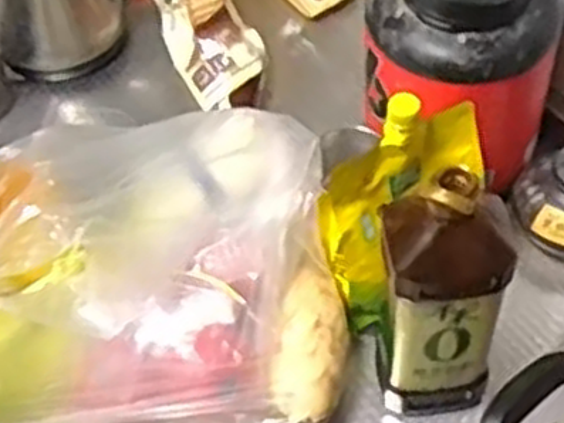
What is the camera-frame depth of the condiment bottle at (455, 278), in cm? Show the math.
Opposite edges: (452, 169), (444, 412)
Actual span parallel to the image plane ≈ 17.1 cm
Span in the image = sqrt((452 - 444)^2 + (412 - 169)^2) = 243 px
Focal length ≈ 1000 px
Distance from the camera = focal length * actual span / span in the image = 1000 * 17.1 / 243 = 70.4 cm
